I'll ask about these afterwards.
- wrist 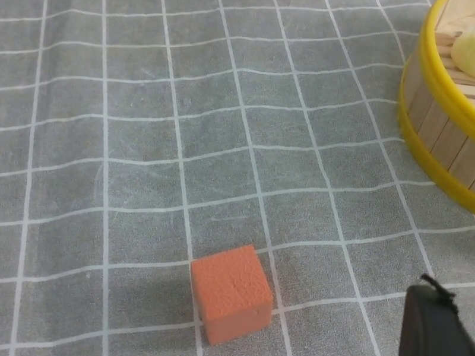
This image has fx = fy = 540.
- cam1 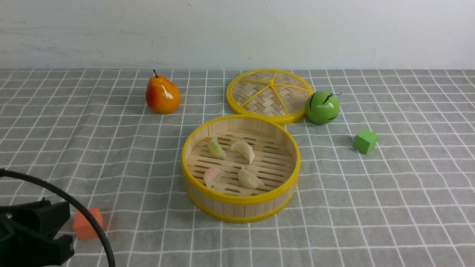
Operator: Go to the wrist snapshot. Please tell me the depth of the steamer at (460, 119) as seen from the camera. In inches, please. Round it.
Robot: About 13 inches.
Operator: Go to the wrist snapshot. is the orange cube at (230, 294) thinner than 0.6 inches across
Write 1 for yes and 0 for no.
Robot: 0
